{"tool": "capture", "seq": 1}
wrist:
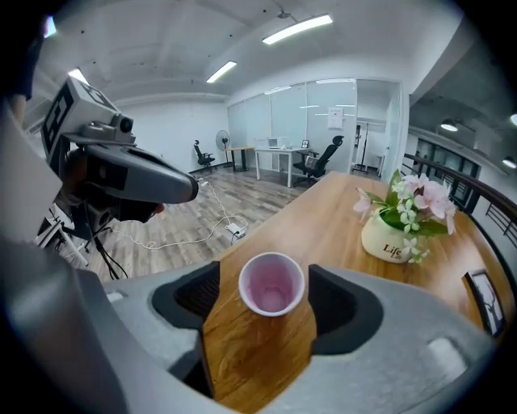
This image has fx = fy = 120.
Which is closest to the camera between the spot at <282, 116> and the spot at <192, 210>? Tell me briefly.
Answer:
Going with the spot at <192, 210>.
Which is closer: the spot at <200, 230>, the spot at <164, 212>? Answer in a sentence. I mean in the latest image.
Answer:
It's the spot at <200, 230>.
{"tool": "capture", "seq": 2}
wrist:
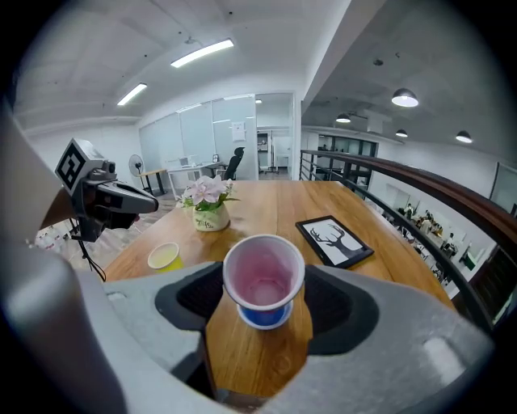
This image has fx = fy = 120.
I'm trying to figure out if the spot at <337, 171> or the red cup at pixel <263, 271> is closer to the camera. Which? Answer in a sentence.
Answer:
The red cup at pixel <263, 271> is nearer the lens.
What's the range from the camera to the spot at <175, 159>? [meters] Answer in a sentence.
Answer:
I'd say 2.5 m.
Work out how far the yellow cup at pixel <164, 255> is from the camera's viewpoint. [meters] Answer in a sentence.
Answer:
I'd say 0.2 m.
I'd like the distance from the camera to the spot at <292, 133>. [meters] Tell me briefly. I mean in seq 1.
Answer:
Estimated at 3.0 m.
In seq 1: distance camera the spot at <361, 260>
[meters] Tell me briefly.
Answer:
Approximately 0.2 m.
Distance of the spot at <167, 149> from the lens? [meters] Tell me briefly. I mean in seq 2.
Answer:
Around 3.2 m.
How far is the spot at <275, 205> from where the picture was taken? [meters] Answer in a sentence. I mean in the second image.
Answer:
The camera is 0.6 m from the spot at <275, 205>.
